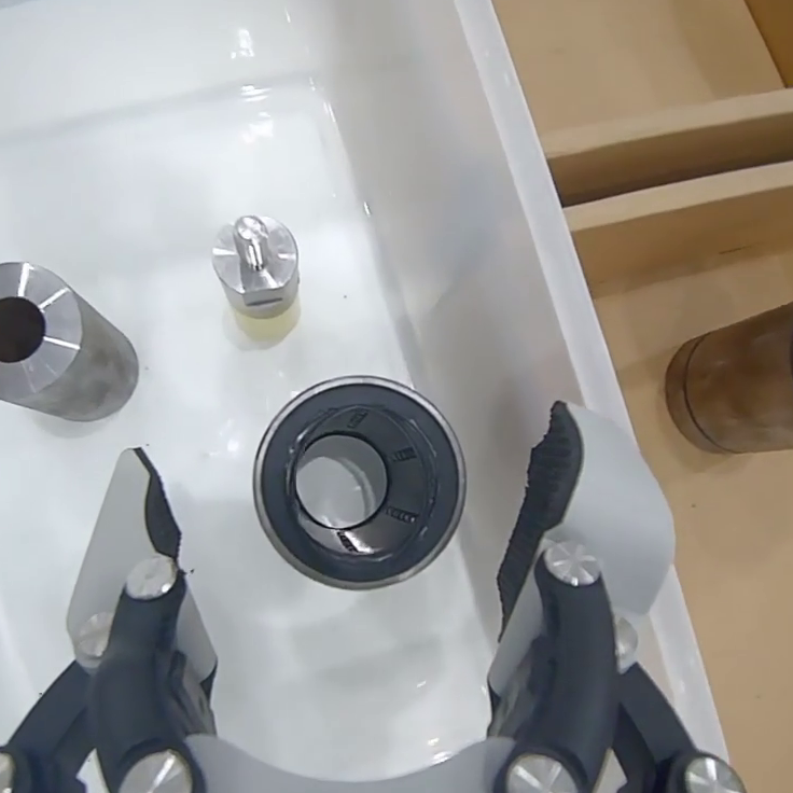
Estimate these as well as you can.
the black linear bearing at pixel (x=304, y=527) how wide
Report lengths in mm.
50
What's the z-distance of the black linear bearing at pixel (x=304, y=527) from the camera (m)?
0.123
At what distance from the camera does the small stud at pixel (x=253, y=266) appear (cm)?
14.9
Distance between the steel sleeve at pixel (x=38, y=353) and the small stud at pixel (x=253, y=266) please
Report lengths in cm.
6.2
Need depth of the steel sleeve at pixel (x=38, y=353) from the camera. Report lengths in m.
0.136
